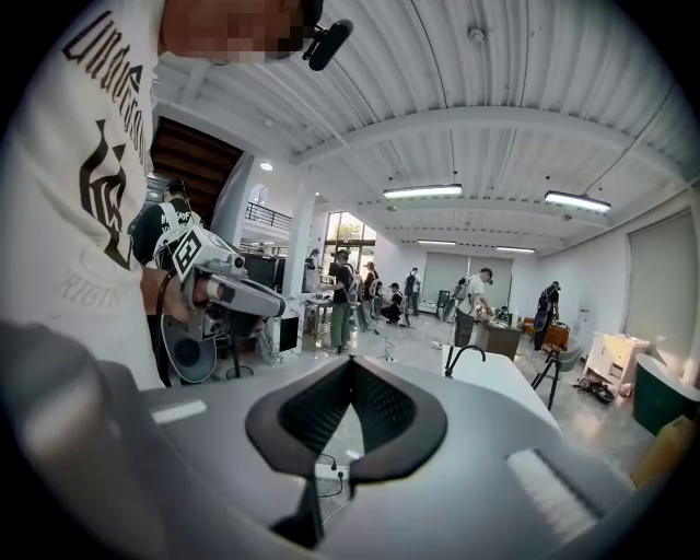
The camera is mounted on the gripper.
What depth does the camera see pixel (308, 163) at?
a: 1.11 m b: 3.95 m c: 7.44 m d: 2.09 m
d: 2.09 m
Tell me how far into the scene pixel (474, 179) sits, measured from the camera.
a: 0.62 m b: 1.12 m c: 2.03 m
c: 2.03 m
Where along the depth axis is pixel (340, 284), counting from the camera?
a: 3.68 m b: 2.41 m
b: 2.41 m
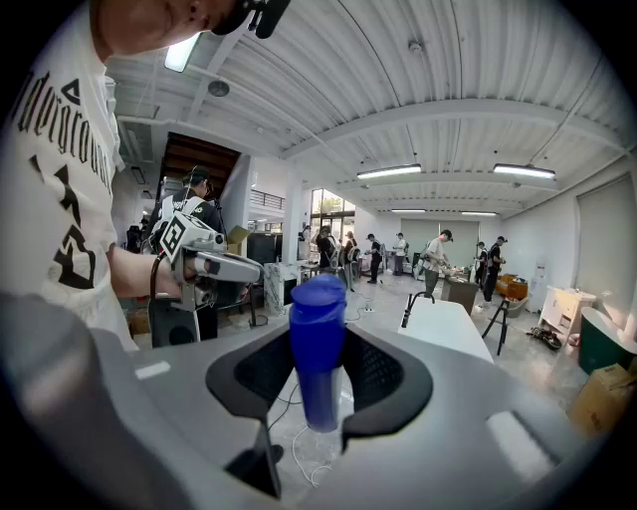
What depth does the camera see pixel (234, 219) at?
a: 3.71 m b: 2.62 m
b: 2.62 m
Tell me how far into the scene the white bathtub at (450, 328) sits, measured from the camera.
a: 1.07 m b: 2.24 m
a: 1.07 m
Where along the depth axis is pixel (226, 216), counting from the camera?
a: 2.94 m b: 4.22 m
a: 2.94 m
